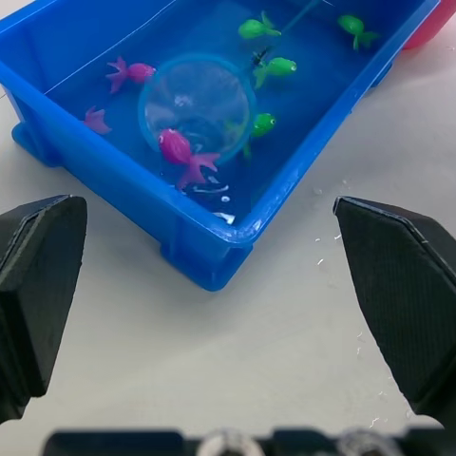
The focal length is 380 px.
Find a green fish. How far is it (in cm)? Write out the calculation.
Position in the image: (349, 23)
Edge pixels: (339, 17), (370, 45)
Size in the image = √((370 − 339)² + (45 − 17)²) = 42 px
Real size ≈ 3.5 cm
Depth = focal length × real size / size in the image = 380 × 3.5 / 42 = 31.7 cm
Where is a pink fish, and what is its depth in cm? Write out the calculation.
Position in the image: (140, 71)
Edge pixels: (108, 77), (146, 64)
Size in the image = √((146 − 108)² + (77 − 64)²) = 40 px
Real size ≈ 3.0 cm
Depth = focal length × real size / size in the image = 380 × 3.0 / 40 = 28.5 cm
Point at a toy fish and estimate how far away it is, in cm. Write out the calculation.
Position in the image: (279, 66)
Edge pixels: (256, 77), (292, 60)
Size in the image = √((292 − 256)² + (77 − 60)²) = 40 px
Real size ≈ 3.0 cm
Depth = focal length × real size / size in the image = 380 × 3.0 / 40 = 28.5 cm
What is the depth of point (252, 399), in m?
0.219
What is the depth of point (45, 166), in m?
0.276
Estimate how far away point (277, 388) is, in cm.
22.2
